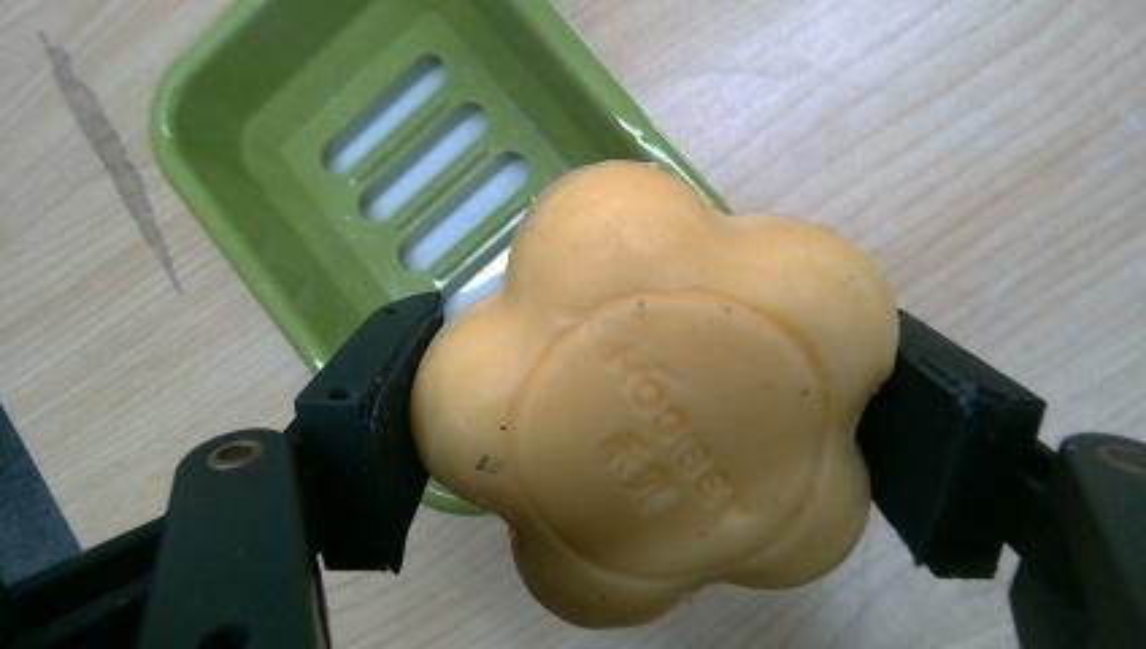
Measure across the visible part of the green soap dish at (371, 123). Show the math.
Actual size ≈ 10.0 cm
Edge pixels: (198, 217), (594, 56)
Size in the image = √((594 − 198)² + (217 − 56)²) = 427 px
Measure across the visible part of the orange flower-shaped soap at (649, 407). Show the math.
Actual size ≈ 6.0 cm
Edge pixels: (441, 333), (866, 485)
Size in the image = √((866 − 441)² + (485 − 333)²) = 451 px
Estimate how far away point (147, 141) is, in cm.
17.8
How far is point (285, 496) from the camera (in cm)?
6.2
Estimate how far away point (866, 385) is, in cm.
7.3
